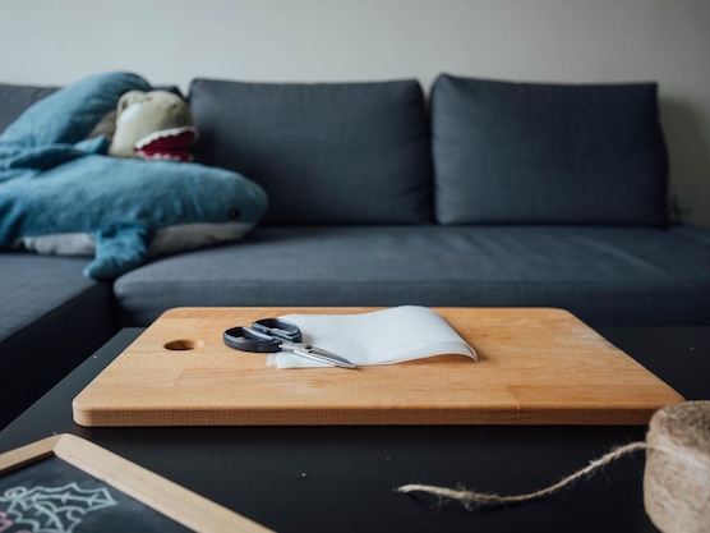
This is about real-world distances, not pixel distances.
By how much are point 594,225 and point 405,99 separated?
27.4 inches

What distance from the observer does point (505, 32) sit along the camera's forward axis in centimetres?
200

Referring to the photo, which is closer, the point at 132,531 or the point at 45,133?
the point at 132,531

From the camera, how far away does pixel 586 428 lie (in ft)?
1.75

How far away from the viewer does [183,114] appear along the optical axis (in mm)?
1568

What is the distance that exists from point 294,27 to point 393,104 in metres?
0.46

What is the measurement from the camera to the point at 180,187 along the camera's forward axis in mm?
1352

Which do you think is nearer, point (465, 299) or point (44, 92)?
point (465, 299)

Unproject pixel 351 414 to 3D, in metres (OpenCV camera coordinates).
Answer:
(0.00, 0.13, 0.52)

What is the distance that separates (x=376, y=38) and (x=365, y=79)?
136mm

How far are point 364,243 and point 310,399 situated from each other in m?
0.92

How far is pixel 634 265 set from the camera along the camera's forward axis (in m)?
1.23

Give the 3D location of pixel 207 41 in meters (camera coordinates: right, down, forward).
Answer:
(-0.49, -0.75, 1.96)

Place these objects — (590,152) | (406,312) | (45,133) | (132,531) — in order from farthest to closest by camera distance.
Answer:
(590,152) → (45,133) → (406,312) → (132,531)

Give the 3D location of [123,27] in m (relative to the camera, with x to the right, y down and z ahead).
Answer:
(-0.76, -0.78, 1.93)

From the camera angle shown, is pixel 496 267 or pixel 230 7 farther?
pixel 230 7

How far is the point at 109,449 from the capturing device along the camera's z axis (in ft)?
1.60

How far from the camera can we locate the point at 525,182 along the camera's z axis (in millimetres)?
1754

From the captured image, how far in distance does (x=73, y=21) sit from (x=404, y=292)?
1547 mm

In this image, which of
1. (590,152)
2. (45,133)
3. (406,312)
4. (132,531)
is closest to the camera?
(132,531)

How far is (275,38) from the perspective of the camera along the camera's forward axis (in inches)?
77.3

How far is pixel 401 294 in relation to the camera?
1122 millimetres

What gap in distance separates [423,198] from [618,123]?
650mm
